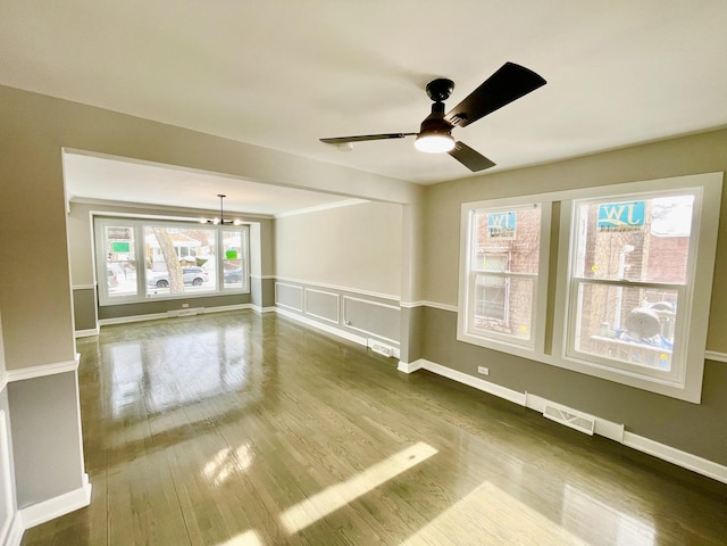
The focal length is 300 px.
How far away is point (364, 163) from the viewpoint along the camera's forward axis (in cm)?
304

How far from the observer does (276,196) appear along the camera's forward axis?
16.3 feet

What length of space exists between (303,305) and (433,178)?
13.7ft

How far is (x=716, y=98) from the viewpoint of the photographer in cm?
169

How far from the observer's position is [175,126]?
2139mm

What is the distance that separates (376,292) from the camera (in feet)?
16.0

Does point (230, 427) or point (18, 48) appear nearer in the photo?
point (18, 48)

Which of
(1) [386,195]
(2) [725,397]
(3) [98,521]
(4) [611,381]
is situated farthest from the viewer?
(1) [386,195]

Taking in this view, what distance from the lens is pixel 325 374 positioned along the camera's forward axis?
3.93 meters

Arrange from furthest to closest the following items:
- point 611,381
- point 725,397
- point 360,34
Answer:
point 611,381 → point 725,397 → point 360,34

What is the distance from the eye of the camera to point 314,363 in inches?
170

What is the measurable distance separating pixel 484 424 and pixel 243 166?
317cm

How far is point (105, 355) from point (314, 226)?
402cm

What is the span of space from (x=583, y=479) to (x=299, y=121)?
3.27 m

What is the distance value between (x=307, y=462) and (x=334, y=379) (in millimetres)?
1476

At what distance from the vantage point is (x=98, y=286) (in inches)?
241

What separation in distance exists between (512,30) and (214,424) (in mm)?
3514

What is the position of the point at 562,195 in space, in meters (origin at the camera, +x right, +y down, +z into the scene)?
(1.88, -0.73, 2.82)

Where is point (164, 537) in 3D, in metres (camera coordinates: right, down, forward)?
(-1.14, 1.51, 1.71)

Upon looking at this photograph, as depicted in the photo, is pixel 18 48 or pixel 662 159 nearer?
pixel 18 48

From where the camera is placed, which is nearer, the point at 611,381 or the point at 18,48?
the point at 18,48

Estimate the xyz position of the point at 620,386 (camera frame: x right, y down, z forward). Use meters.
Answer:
(2.21, 0.97, 2.56)

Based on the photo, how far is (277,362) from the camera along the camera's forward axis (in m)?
4.32
